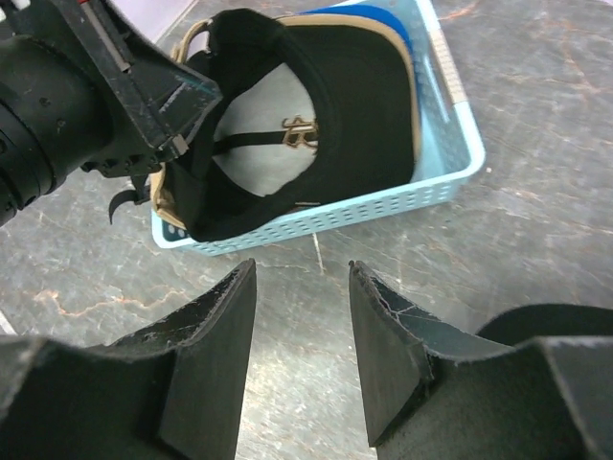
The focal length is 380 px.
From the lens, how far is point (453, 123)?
1.062 feet

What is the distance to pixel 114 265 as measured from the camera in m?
0.45

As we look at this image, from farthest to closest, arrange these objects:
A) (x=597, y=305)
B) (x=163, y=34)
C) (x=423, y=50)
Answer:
1. (x=163, y=34)
2. (x=423, y=50)
3. (x=597, y=305)

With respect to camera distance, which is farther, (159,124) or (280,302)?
(280,302)

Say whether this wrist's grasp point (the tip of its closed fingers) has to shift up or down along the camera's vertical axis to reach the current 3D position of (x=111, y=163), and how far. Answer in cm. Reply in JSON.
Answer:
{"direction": "up", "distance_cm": 5.5}

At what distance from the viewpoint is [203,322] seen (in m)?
0.09

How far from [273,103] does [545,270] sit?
30.9 centimetres

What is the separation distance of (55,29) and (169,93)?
74 millimetres

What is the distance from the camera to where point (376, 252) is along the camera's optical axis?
1.233 feet

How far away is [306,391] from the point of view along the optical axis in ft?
1.17

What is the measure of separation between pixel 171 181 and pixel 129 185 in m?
0.20

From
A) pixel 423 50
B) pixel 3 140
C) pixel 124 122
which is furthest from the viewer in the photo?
pixel 423 50

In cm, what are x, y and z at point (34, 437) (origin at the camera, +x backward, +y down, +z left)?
(-3.2, 1.8, 2.3)

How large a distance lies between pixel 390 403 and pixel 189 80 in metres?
0.23

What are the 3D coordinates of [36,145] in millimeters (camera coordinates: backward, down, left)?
(-146, -34, 106)

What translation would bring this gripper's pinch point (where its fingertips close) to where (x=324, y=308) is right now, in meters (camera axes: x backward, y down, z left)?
(-0.224, 0.060, -0.020)

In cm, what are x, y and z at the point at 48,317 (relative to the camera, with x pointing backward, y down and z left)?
(-44.7, 10.5, 31.2)

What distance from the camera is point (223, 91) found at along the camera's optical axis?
0.36 meters

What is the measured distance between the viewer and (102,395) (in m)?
0.04

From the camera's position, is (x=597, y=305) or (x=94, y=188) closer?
(x=597, y=305)

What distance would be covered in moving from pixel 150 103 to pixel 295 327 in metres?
0.25

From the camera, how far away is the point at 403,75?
14.37 inches

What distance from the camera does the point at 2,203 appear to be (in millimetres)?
139

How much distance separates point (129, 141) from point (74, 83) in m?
0.04

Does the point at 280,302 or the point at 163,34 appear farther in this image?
the point at 163,34

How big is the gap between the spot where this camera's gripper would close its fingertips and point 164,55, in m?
0.16

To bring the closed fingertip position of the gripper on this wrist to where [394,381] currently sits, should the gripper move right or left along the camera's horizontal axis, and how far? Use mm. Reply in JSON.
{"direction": "right", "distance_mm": 19}
